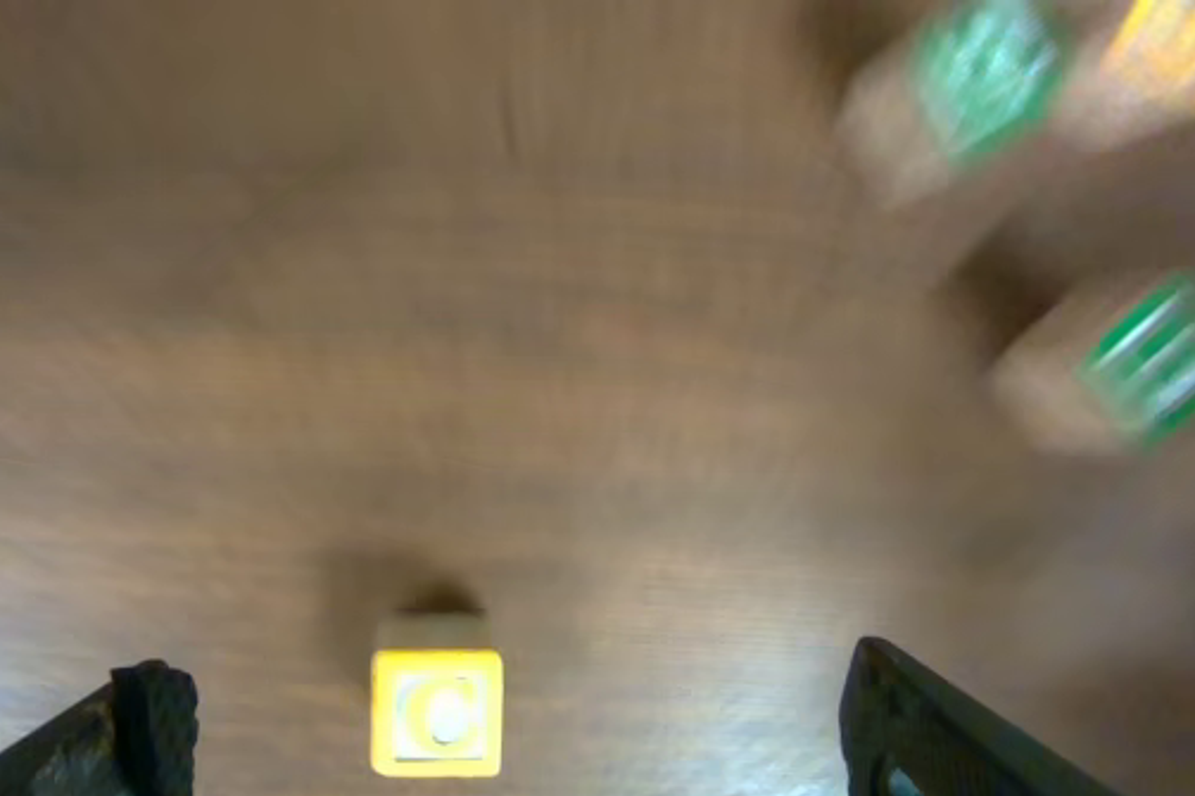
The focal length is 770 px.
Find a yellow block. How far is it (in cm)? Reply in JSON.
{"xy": [435, 687], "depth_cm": 17.4}
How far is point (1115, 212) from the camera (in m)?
0.208
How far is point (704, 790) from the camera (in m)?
0.211
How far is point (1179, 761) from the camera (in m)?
0.219
